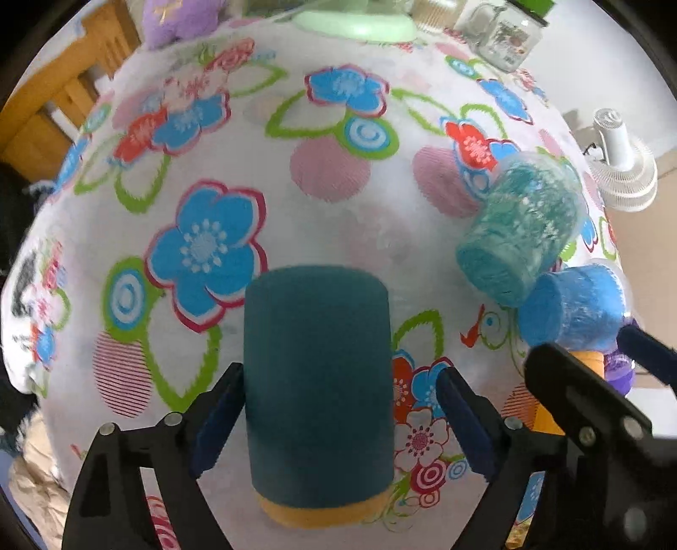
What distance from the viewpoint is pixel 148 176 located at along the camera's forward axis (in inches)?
5.63

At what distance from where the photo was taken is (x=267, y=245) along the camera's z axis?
0.481ft

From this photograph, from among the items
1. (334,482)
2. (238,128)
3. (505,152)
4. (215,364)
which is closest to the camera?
(334,482)

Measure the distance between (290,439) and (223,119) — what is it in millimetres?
219

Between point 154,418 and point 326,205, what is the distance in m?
0.178

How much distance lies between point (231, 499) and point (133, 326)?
5.10 inches

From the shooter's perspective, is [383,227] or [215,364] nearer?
[215,364]

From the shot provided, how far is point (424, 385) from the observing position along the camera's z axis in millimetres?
146

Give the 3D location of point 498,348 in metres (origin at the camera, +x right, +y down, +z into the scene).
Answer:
(0.111, 0.038, 0.156)

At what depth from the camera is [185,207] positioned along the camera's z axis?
0.471ft

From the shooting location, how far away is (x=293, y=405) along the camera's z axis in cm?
8.2

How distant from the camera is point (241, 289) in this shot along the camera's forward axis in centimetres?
14.1

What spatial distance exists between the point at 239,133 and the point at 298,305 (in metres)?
0.155

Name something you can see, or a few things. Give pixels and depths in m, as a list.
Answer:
- flowered tablecloth (330, 220): 0.153 m
- dark teal cup (317, 380): 0.084 m

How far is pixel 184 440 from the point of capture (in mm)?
61

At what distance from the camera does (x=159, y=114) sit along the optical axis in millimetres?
151

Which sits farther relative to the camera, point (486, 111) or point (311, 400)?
point (486, 111)

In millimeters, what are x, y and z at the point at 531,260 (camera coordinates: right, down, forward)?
(101, -18, 109)
